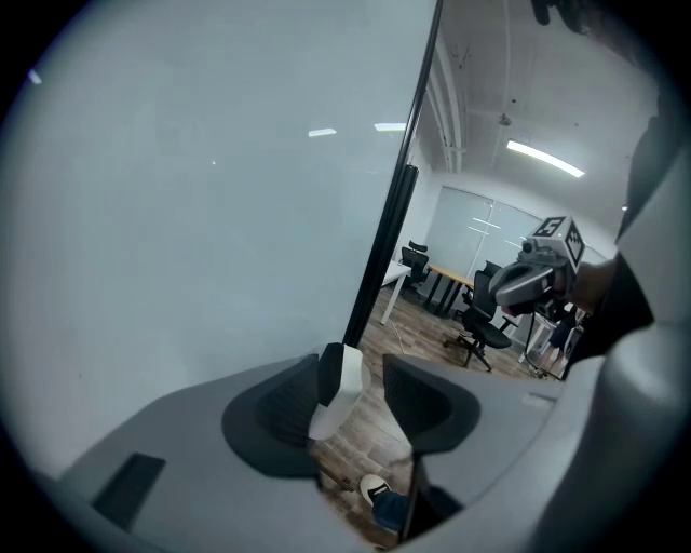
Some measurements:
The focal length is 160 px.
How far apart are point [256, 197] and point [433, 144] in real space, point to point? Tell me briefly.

About 4001 millimeters, straight-line.

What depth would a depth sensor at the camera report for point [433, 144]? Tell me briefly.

Somewhere near 2522 millimeters.

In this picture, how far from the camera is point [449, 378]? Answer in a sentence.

It's about 50 millimeters away.

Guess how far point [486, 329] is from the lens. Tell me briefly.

Close to 1388 millimeters.

